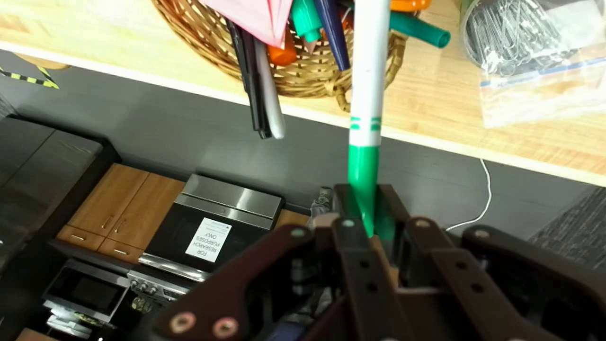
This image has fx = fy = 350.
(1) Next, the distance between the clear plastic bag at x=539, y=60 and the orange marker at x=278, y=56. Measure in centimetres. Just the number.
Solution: 18.4
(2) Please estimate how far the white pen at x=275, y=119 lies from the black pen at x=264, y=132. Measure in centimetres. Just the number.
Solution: 1.5
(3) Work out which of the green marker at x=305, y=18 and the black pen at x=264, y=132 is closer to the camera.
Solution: green marker
